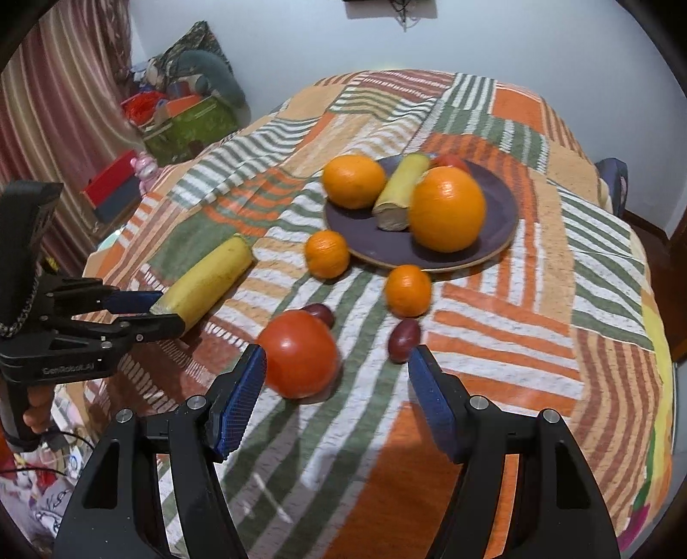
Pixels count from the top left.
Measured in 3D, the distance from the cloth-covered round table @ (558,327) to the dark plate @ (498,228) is 10 cm.
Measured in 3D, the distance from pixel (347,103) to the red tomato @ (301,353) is 47 cm.
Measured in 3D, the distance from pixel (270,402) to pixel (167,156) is 166 cm.
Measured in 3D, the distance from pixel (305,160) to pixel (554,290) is 34 cm.
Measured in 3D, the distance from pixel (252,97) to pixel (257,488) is 175 cm.
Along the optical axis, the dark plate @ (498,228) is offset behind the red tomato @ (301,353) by 6 cm.
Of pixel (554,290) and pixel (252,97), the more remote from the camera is pixel (252,97).
